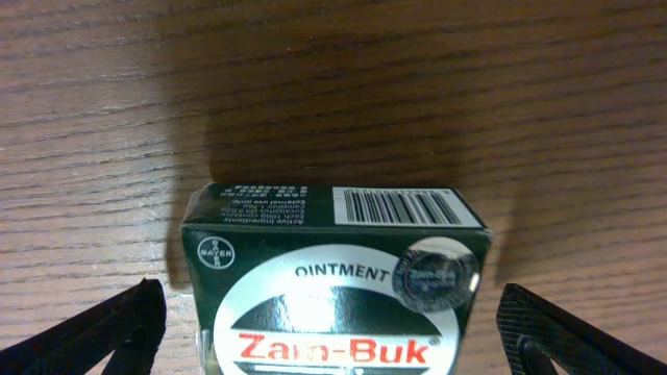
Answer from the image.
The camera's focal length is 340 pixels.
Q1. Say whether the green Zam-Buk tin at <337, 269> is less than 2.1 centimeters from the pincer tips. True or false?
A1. false

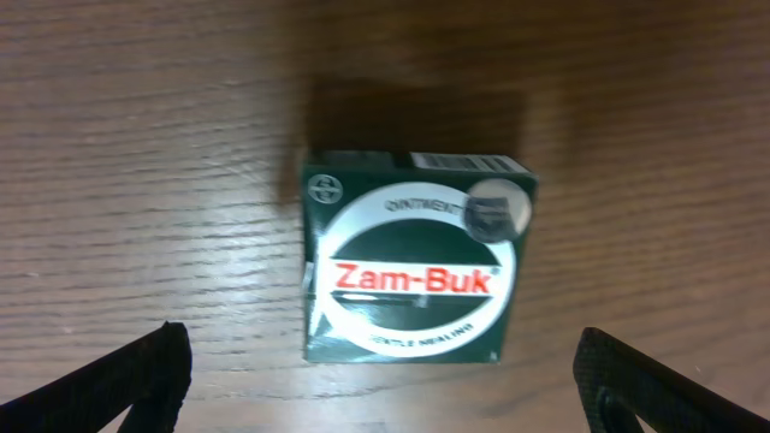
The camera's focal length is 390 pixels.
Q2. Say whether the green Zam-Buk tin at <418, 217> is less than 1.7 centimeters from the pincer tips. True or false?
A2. false

